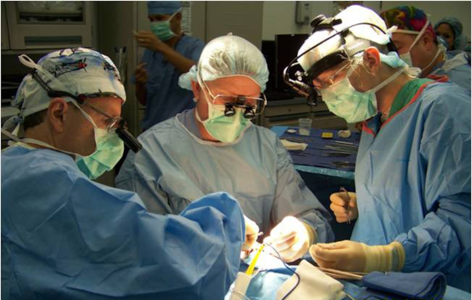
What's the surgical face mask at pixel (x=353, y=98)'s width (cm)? 14.4
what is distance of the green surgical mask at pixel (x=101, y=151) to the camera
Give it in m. 1.536
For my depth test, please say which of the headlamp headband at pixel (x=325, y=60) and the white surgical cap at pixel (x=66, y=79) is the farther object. headlamp headband
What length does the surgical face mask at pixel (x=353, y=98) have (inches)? 8.7
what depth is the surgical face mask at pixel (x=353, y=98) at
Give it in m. 1.752
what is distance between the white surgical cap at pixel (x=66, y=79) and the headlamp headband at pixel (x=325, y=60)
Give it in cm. 64.7
